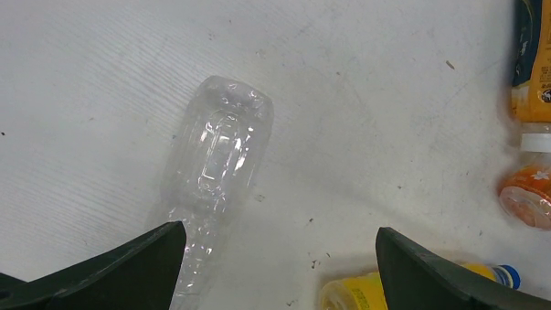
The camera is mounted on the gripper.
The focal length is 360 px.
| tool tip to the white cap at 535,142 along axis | 18.5cm |
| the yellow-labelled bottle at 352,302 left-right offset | Right 5.4cm |
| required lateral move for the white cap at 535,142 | Right |
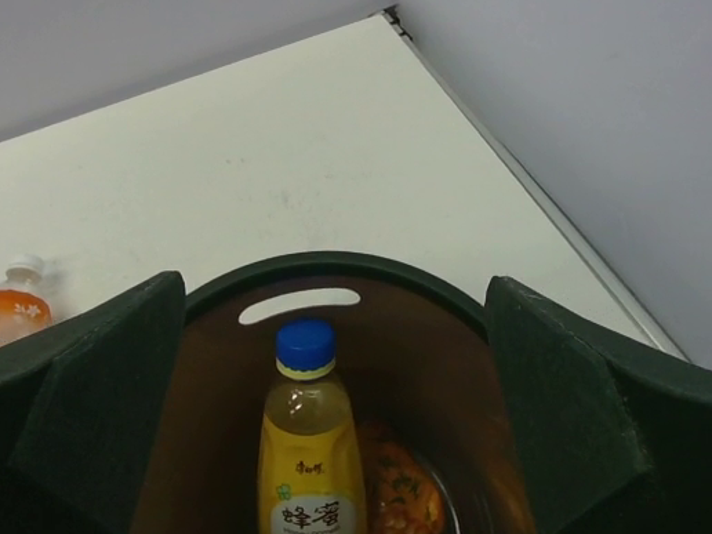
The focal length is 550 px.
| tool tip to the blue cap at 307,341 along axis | 4.6cm |
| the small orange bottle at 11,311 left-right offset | Left 28.4cm |
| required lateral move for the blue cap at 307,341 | Left |
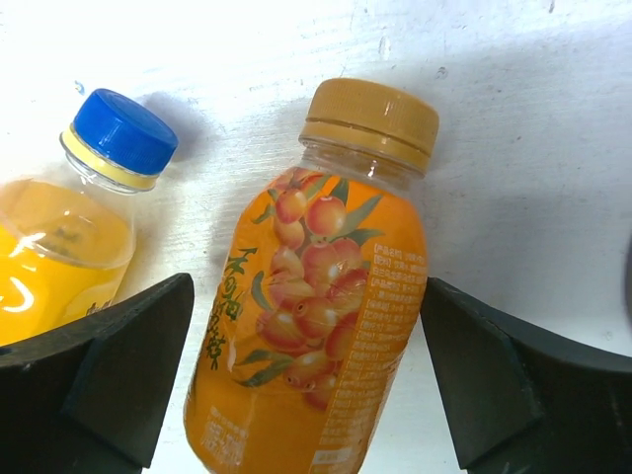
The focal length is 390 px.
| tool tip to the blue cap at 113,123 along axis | 1.5cm |
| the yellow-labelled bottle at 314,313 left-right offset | Right 0.3cm |
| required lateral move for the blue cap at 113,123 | Left |
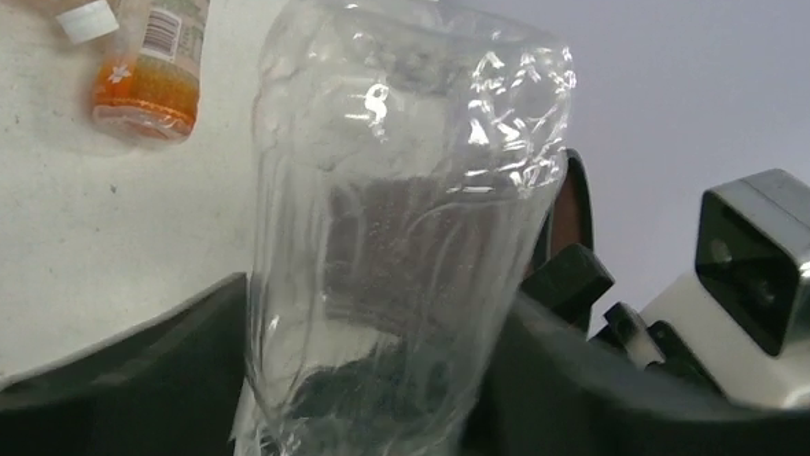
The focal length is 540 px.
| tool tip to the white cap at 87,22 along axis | 21.1cm |
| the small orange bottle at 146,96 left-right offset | Left 14.9cm |
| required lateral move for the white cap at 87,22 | Left |
